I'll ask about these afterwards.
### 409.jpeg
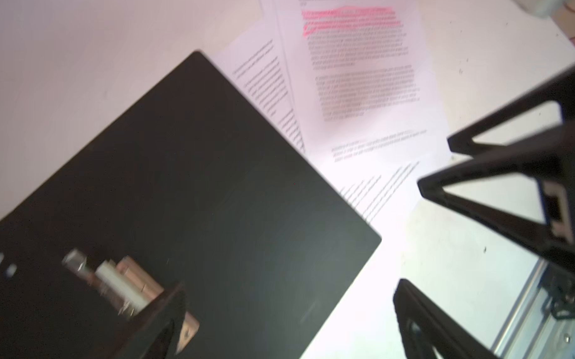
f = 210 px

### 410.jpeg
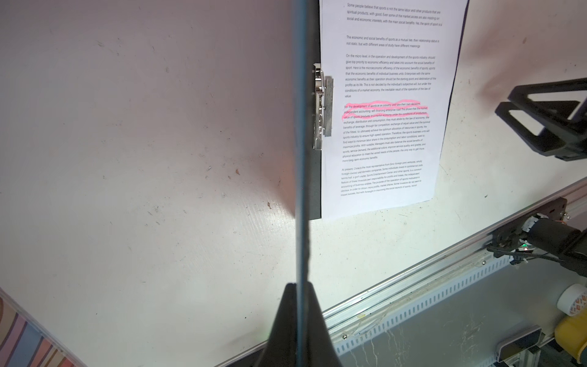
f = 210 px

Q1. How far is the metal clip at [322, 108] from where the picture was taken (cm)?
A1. approx. 27.5cm

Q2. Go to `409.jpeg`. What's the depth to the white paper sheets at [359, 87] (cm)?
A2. approx. 27.6cm

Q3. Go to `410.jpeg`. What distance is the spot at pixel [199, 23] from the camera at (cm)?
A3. approx. 21.8cm

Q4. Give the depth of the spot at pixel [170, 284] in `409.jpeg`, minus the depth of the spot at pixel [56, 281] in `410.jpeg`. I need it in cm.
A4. -3.9cm

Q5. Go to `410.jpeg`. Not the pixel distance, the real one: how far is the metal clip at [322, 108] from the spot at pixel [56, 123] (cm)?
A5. approx. 29.3cm

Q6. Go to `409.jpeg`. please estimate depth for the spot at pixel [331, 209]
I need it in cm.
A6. approx. 25.5cm

